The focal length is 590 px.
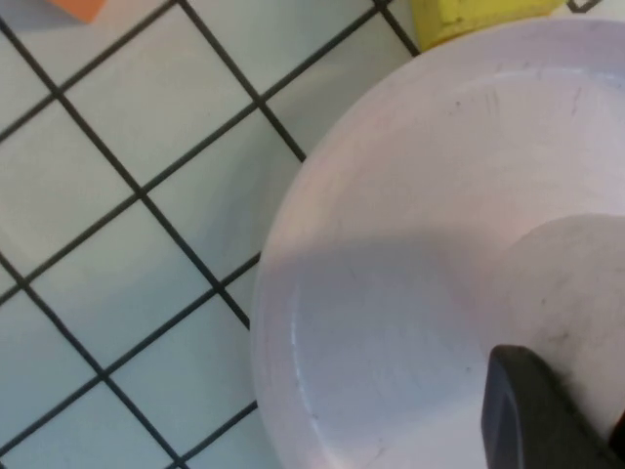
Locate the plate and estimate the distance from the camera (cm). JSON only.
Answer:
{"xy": [391, 294], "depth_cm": 21.4}

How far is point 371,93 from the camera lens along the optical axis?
198mm

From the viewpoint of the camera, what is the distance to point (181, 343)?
0.226 metres

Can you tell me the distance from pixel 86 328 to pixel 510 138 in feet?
0.553

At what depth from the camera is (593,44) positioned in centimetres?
19.6

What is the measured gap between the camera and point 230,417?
22.9 centimetres

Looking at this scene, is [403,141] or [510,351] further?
[403,141]

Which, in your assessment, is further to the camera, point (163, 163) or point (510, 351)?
point (163, 163)

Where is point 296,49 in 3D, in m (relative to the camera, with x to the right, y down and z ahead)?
(-0.007, -0.070, 0.218)

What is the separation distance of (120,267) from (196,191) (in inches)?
1.59

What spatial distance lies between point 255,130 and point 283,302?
0.211 ft

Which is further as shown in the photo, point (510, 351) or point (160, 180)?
point (160, 180)

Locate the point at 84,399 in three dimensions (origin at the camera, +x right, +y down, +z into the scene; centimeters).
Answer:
(-8.7, 6.0, 22.6)

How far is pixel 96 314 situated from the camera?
224 millimetres

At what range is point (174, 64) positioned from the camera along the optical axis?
217mm

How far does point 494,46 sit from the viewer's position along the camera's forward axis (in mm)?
195

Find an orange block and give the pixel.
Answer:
[79, 9]

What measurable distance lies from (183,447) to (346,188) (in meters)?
0.117

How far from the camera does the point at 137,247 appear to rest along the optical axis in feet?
0.729
